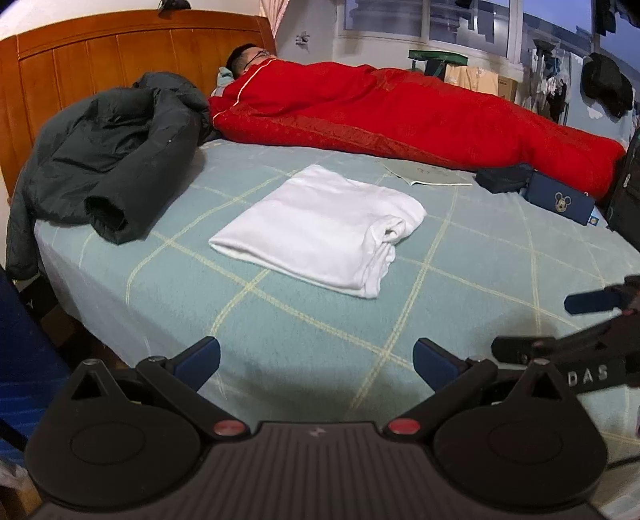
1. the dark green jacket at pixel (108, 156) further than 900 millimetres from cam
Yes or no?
no
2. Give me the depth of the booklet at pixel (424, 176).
63.6 centimetres
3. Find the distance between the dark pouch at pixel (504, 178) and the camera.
60.5 centimetres
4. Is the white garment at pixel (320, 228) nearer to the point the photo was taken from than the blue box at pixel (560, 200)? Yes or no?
yes
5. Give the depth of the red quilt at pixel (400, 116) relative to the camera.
71.4 centimetres
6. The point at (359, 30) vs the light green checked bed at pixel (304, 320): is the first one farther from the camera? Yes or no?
yes
